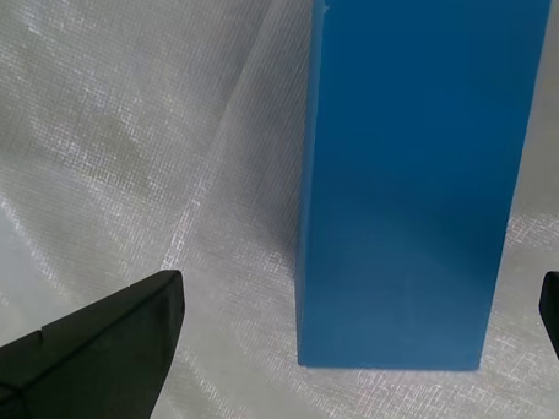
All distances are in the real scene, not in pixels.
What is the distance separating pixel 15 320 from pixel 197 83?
84 millimetres

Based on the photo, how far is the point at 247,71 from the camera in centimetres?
12.1

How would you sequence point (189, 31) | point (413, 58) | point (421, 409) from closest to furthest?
point (413, 58) → point (189, 31) → point (421, 409)

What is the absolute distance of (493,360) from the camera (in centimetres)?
14.2

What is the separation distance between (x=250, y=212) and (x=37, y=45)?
2.59 inches

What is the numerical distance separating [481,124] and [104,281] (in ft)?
0.34

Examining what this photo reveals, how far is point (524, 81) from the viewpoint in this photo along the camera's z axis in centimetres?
8.3

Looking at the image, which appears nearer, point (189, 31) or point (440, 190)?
point (440, 190)

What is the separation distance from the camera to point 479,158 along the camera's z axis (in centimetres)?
8.7

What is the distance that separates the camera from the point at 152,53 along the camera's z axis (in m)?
0.12

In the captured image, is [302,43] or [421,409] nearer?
[302,43]

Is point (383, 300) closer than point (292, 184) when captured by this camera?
Yes

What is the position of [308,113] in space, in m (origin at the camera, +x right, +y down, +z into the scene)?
(0.006, -0.021, 0.104)

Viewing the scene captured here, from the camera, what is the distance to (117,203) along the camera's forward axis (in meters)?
0.13

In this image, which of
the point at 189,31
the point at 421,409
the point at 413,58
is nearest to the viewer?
the point at 413,58

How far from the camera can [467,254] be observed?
92mm

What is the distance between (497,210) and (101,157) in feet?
0.32

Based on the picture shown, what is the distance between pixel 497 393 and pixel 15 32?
6.60 inches

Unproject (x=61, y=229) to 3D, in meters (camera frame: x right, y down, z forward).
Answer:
(-0.058, 0.005, 0.132)

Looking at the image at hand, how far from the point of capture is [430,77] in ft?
0.27

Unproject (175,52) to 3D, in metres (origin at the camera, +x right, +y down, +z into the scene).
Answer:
(-0.025, -0.039, 0.120)

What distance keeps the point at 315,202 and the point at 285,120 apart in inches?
1.62

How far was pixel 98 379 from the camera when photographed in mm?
75
